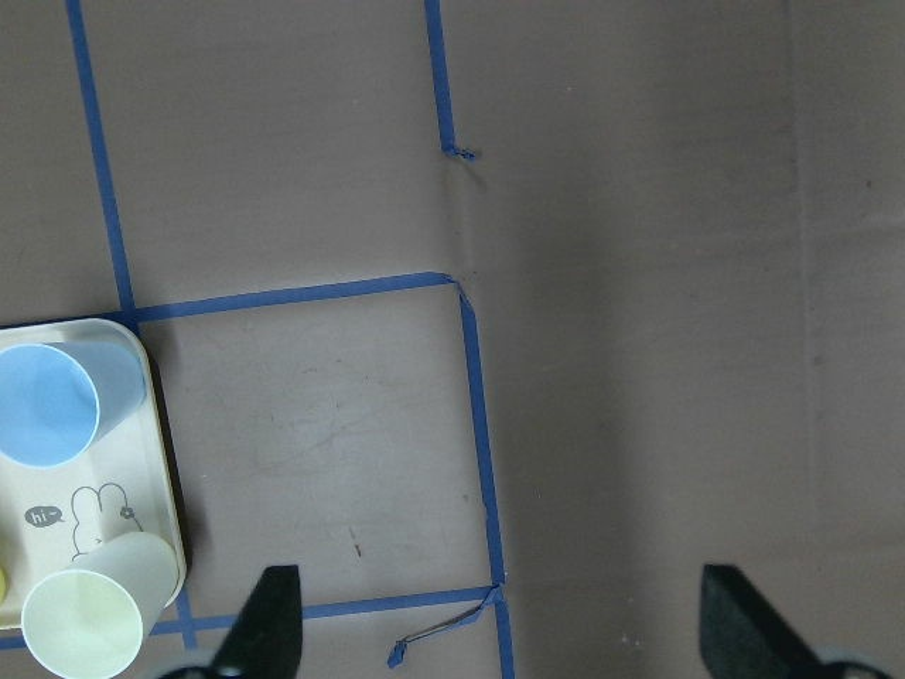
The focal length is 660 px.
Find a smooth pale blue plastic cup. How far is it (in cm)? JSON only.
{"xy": [67, 392], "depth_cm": 46.3}
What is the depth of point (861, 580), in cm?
49.3
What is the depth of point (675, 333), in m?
0.468
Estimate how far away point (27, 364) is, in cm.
42.3
